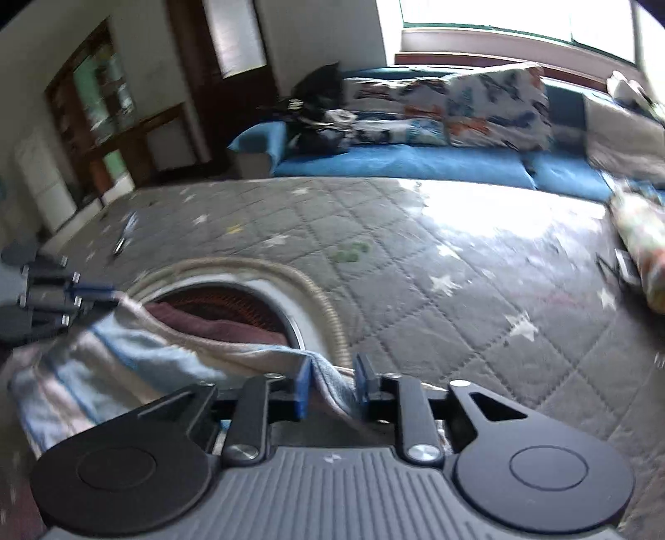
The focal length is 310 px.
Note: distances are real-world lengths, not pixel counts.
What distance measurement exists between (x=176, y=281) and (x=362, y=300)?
207 millimetres

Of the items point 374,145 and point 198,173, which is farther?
point 198,173

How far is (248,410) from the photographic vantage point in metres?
0.074

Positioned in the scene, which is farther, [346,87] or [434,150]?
[346,87]

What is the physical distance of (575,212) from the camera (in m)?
0.280

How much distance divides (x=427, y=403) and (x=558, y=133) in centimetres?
184.7

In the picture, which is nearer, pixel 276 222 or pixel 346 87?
pixel 276 222

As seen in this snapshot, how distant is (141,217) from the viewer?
47.8cm

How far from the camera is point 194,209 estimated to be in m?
0.439

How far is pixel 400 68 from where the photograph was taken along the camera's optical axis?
4.657 feet

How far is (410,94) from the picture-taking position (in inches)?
53.91

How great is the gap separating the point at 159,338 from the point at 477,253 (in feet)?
0.922

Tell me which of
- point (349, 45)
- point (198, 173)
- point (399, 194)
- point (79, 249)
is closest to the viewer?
point (399, 194)

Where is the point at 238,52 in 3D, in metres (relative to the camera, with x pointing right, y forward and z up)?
(-0.825, 2.010, 2.045)

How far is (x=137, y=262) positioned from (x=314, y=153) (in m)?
1.197

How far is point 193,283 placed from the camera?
30.0 centimetres

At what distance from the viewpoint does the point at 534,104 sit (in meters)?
1.118

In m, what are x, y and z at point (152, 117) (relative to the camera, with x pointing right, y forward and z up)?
(-1.493, 1.927, 1.400)

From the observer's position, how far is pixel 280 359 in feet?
0.559

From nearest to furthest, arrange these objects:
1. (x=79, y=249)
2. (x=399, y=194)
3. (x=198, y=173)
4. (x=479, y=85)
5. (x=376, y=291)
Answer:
(x=376, y=291)
(x=399, y=194)
(x=79, y=249)
(x=479, y=85)
(x=198, y=173)

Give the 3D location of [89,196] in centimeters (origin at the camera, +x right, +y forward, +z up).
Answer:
(-376.5, 348.3, 140.9)

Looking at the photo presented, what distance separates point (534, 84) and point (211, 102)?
2.453 m

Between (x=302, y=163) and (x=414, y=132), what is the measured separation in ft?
1.889
